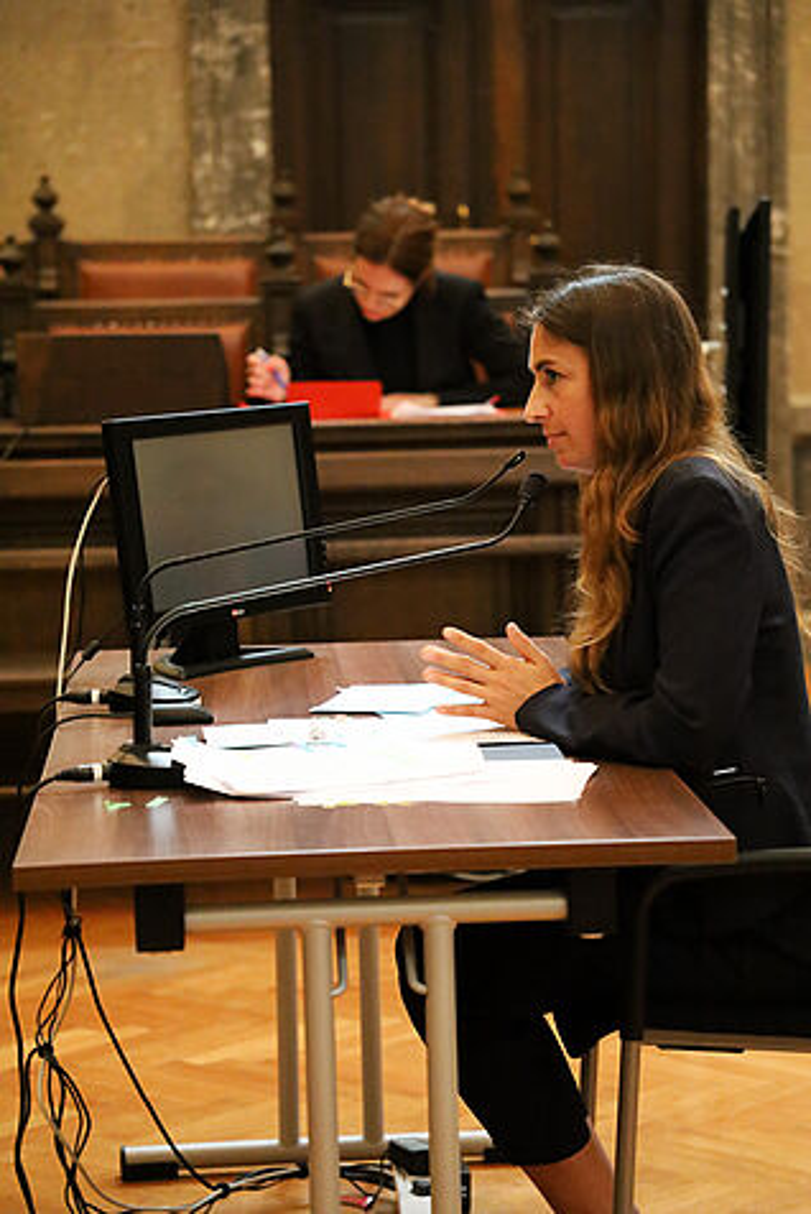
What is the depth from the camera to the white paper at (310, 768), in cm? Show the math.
Edges: (178, 761), (482, 763)
True size across the view ≈ 38.3 cm
Apparent size = √((482 − 178)² + (763 − 761)²) = 304 px
Focal length ≈ 4000 px
Depth = focal length × true size / apparent size = 4000 × 38.3 / 304 = 503.9 cm
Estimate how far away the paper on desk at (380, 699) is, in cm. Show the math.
Edges: (315, 705), (470, 700)
True size across the view ≈ 23.4 cm
Apparent size = √((470 − 315)² + (705 − 700)²) = 155 px
Depth = focal length × true size / apparent size = 4000 × 23.4 / 155 = 603.9 cm
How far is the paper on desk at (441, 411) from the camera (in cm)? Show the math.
Edges: (384, 410), (498, 410)
True size across the view ≈ 30.8 cm
Apparent size = 498 − 384 = 114 px
Depth = focal length × true size / apparent size = 4000 × 30.8 / 114 = 1080.7 cm
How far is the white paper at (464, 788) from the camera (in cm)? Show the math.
Edges: (295, 798), (586, 788)
True size across the view ≈ 35.1 cm
Apparent size = √((586 − 295)² + (798 − 788)²) = 291 px
Depth = focal length × true size / apparent size = 4000 × 35.1 / 291 = 482.5 cm
